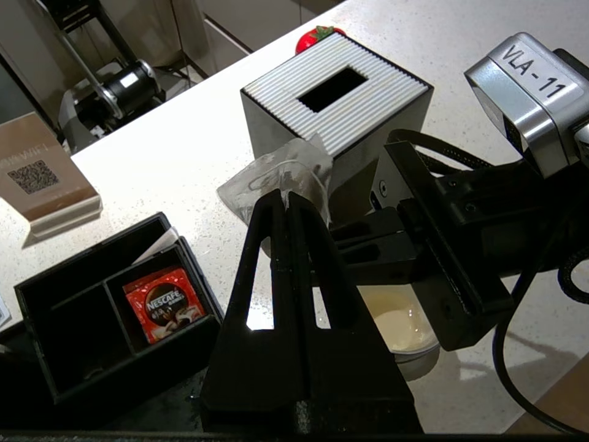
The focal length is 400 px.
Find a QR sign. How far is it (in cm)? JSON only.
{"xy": [32, 177], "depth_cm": 48.4}
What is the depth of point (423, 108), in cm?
38.3
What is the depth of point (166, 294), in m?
0.407
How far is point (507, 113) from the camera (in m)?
0.164
